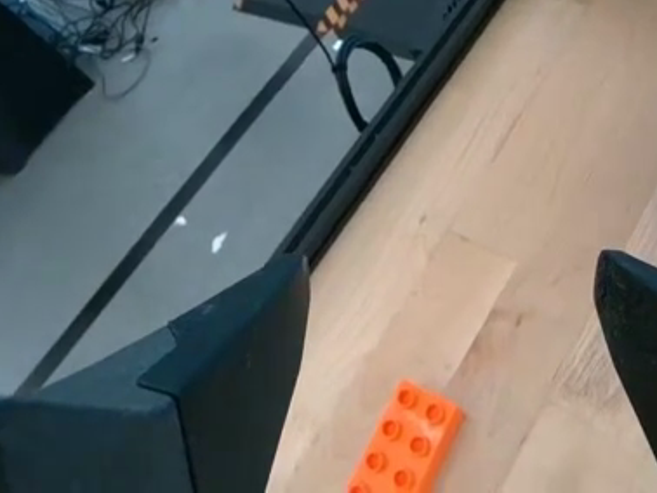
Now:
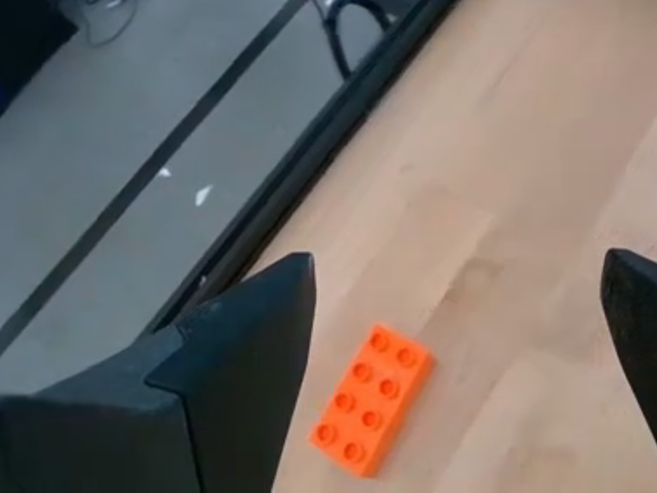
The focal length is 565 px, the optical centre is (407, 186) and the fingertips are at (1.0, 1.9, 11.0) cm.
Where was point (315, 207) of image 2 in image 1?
[338, 259]
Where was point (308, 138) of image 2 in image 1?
[328, 191]
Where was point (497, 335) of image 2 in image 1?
[525, 387]
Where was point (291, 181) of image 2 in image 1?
[313, 233]
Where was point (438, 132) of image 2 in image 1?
[456, 181]
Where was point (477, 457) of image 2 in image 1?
out of view
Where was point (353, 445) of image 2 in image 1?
out of view
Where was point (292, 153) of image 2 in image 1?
[313, 207]
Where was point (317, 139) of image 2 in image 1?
[336, 192]
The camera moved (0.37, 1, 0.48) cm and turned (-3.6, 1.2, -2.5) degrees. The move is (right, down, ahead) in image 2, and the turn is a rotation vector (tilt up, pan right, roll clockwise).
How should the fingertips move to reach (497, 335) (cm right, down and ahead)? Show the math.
Match in image 1: (525, 387)
Lens distortion: small
With the camera's turn undone = (525, 387) rotated by (3.6, -1.2, 2.5) degrees = (503, 352)
Parallax in y = 352 - 335 = 17 px
Pixels from centre = 352 - 186 = 166 px
Depth = (focal length * move down - pixels from centre * move ahead) / parallax = (565 * 1 - 166 * 0.48) / 17 = (565 - 79.68) / 17 = 485.32 / 17 = 28.5 cm
Right of the camera = (x - centre x) * depth / focal length = (497 - 407) * 28.5 / 565 = 4.5 cm
Down from the camera = (y - centre y) * depth / focal length = (335 - 186) * 28.5 / 565 = 7.5 cm
Offset = (right, down, depth) - fingertips = (4.5, 7.5, 28.5) - (1.0, 1.9, 11.0) = (3.5, 5.6, 17.5) cm
Between the fingers? no
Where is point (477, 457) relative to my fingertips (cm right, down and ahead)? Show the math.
Match in image 1: out of view, so can't triangulate
Depth ≈ 25.4 cm
Right of the camera = (x - centre x) * depth / focal length = (477 - 407) * 25.4 / 565 = 3.1 cm
Down from the camera = (y - centre y) * depth / focal length = (457 - 186) * 25.4 / 565 = 12.2 cm
Offset = (right, down, depth) - fingertips = (3.1, 12.2, 25.4) - (1.0, 1.9, 11.0) = (2.1, 10.3, 14.4) cm
Between the fingers? no
